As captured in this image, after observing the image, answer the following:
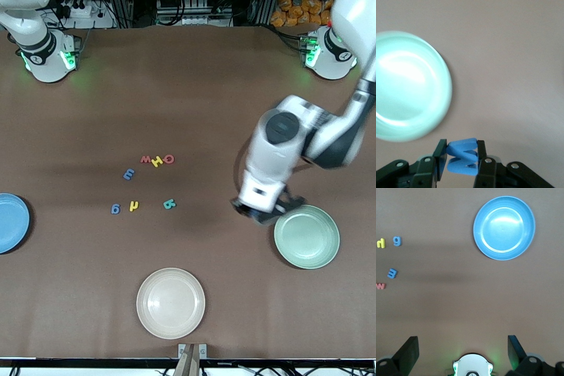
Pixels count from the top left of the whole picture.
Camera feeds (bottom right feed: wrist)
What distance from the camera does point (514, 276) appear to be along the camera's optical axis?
22.05 inches

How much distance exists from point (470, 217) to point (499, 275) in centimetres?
22.8

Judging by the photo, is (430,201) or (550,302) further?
(550,302)

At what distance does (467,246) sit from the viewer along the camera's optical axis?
53.2 centimetres

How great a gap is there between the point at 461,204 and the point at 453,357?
0.65m

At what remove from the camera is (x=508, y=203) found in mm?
473

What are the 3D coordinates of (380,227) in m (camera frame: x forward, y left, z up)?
(0.525, 0.306, 0.187)

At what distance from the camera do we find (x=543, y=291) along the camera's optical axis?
0.57 metres

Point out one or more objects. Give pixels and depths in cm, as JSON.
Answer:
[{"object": "blue plate", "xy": [504, 228], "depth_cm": 50.3}]

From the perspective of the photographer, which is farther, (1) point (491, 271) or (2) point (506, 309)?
(2) point (506, 309)

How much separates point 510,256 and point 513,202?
17.0 cm

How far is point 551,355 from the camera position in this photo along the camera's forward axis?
68.1 cm

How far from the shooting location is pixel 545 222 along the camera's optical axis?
0.49m

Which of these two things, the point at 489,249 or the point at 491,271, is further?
the point at 491,271

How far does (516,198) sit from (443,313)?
0.49 metres

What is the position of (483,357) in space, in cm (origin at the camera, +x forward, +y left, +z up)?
(70.0, -6.1, -35.3)

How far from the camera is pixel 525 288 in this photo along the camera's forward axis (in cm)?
57.4

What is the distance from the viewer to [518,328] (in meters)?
0.64
